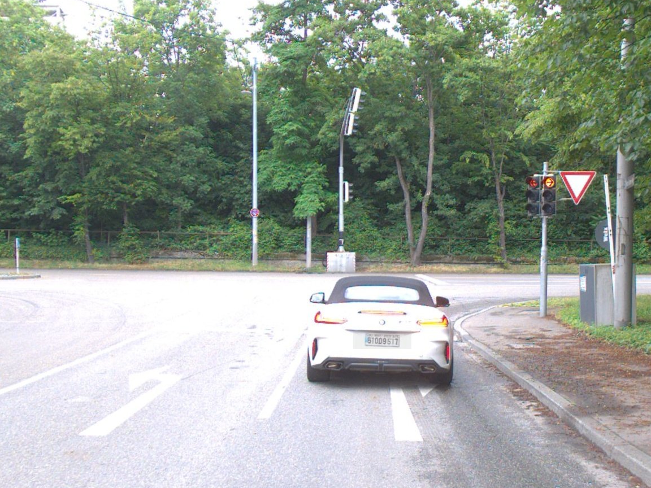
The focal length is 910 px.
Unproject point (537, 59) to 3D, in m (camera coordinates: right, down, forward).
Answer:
(3.75, -3.13, 16.02)

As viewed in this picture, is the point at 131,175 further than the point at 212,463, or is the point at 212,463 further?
the point at 131,175

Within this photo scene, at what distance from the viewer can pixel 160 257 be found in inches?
1863

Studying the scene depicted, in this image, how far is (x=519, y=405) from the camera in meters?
9.82

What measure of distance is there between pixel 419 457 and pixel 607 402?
9.89ft

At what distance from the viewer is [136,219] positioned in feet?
162

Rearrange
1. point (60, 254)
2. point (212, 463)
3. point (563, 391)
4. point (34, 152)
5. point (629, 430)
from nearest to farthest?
point (212, 463)
point (629, 430)
point (563, 391)
point (34, 152)
point (60, 254)

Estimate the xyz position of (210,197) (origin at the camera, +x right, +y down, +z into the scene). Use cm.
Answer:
(-618, -239, 5002)

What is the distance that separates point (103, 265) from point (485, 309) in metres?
27.4

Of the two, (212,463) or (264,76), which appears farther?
(264,76)

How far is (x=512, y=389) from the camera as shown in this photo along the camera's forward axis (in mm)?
10883

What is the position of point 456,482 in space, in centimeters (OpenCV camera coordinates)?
(92, 160, 634)

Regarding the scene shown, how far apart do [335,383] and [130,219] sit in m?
38.5

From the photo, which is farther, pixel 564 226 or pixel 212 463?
pixel 564 226

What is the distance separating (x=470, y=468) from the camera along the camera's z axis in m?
6.72

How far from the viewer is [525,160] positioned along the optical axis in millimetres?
46408

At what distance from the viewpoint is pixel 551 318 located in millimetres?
20267

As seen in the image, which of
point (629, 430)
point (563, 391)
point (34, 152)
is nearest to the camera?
point (629, 430)

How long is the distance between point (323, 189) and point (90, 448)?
3969 centimetres

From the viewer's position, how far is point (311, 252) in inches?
1818

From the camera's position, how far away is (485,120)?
149 feet

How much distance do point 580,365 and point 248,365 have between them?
15.3 feet

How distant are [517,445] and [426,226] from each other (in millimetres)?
38515
